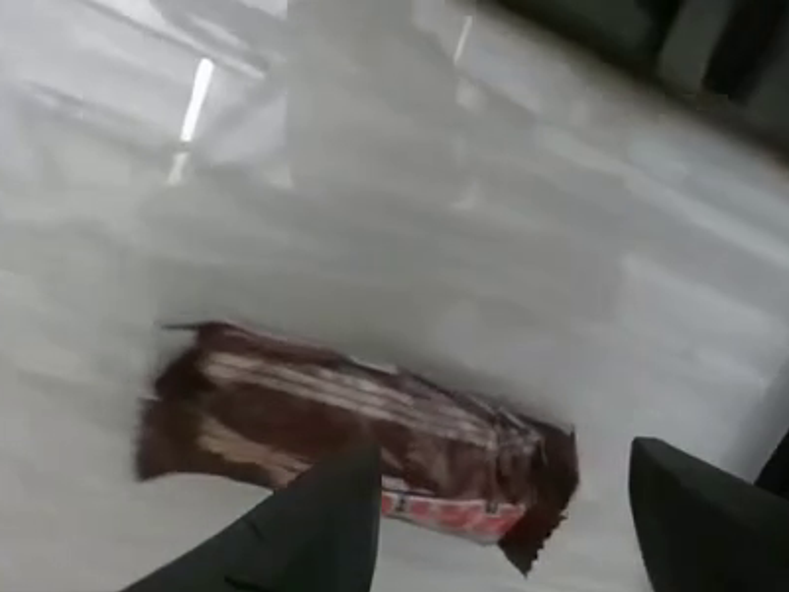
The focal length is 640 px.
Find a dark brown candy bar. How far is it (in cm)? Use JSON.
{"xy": [268, 402], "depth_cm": 13.1}
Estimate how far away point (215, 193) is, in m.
0.128
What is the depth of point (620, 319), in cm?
14.9
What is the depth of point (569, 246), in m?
0.142
